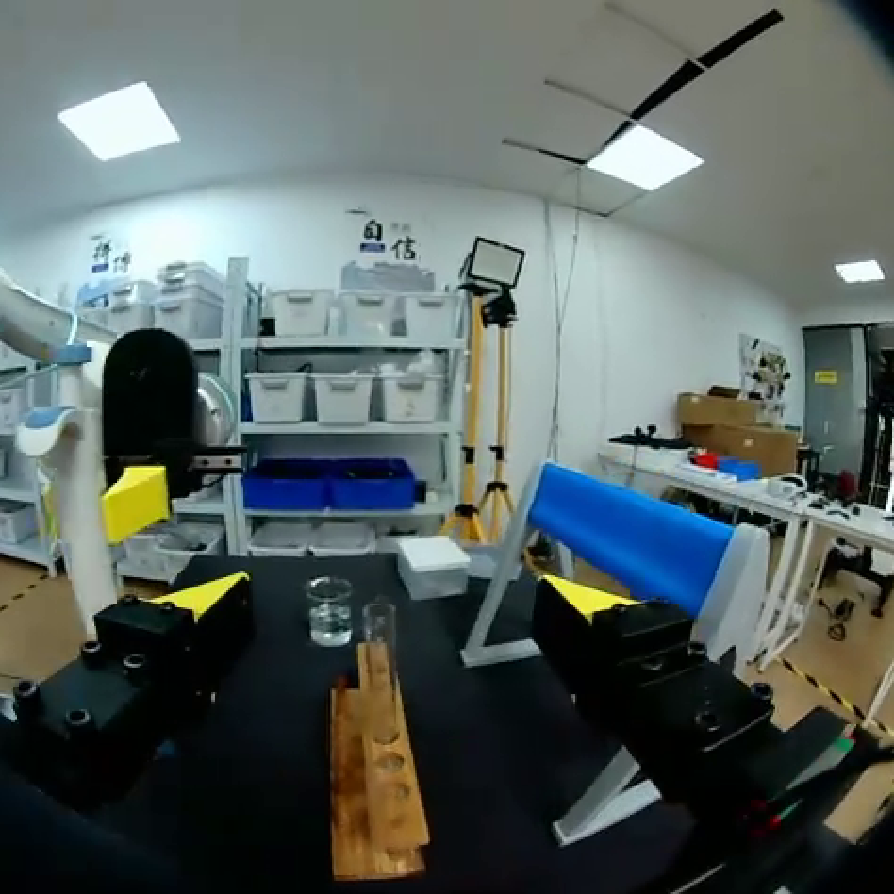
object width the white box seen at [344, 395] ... 0.25 m
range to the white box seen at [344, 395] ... 1.82 m
